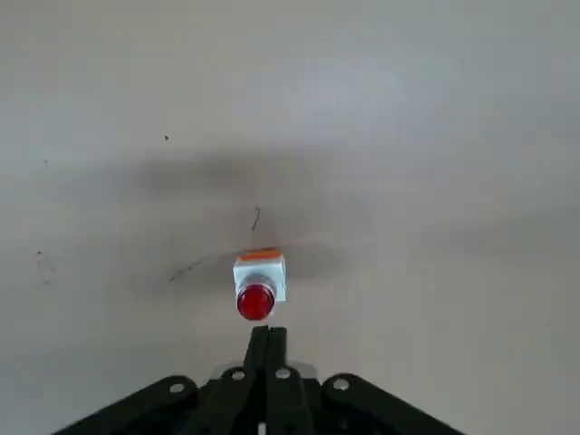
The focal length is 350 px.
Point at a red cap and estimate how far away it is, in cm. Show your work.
Pixel: (256, 298)
Edge pixels: (243, 316), (268, 288)
Span in pixels = √((268 − 243)² + (316 − 288)²) = 38 px
Physical span ≈ 2.4 cm
Depth = focal length × physical span ÷ span in pixels = 350 × 2.4 ÷ 38 = 22.1 cm
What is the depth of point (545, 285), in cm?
30.6
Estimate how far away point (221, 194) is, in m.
0.29
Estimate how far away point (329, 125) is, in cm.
27.5
